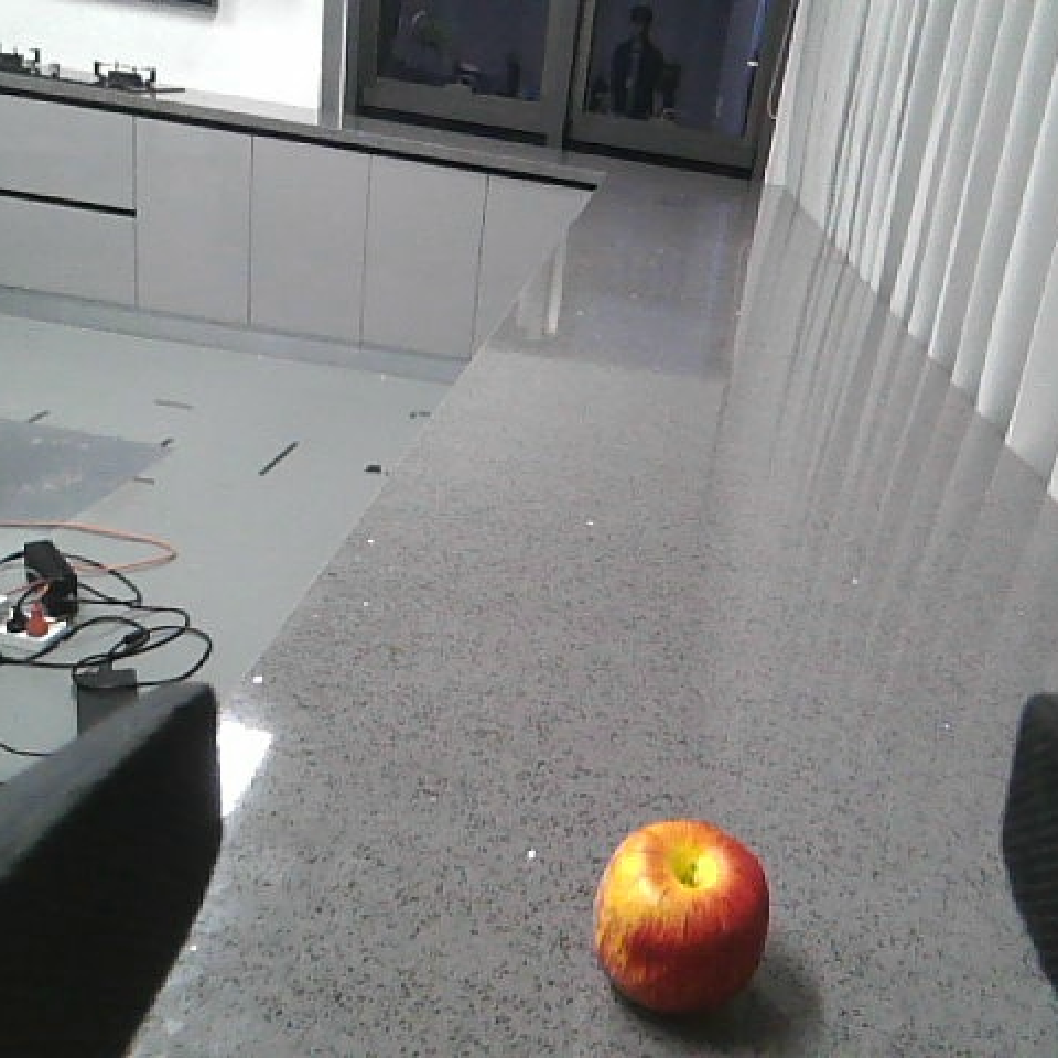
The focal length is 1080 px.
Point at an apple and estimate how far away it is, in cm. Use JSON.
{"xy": [684, 913], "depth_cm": 42.8}
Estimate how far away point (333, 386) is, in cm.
374.8
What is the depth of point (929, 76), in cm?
199.7
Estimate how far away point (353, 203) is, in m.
3.785
